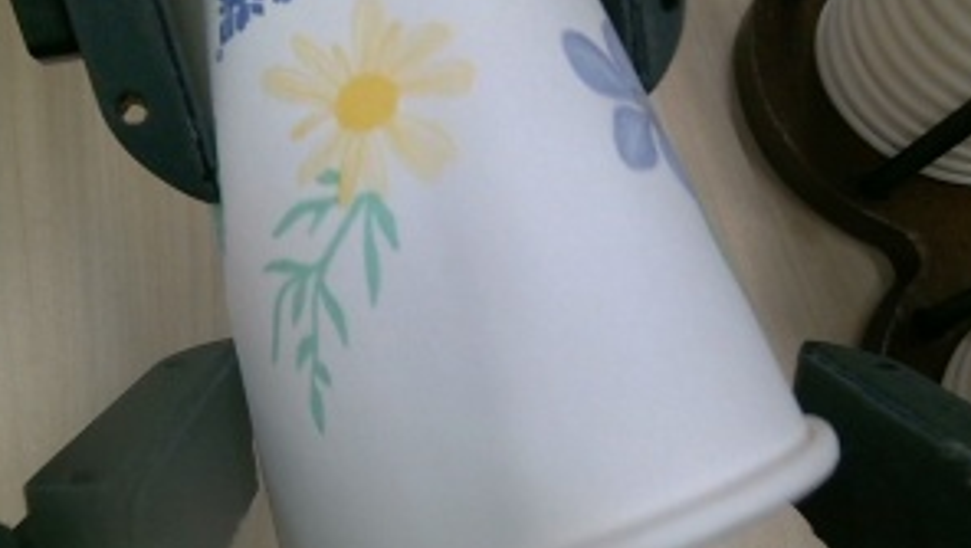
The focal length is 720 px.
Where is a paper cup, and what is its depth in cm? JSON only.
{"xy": [529, 424], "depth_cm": 5.8}
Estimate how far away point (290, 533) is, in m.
0.07
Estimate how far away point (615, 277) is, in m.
0.06
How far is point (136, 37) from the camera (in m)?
0.07
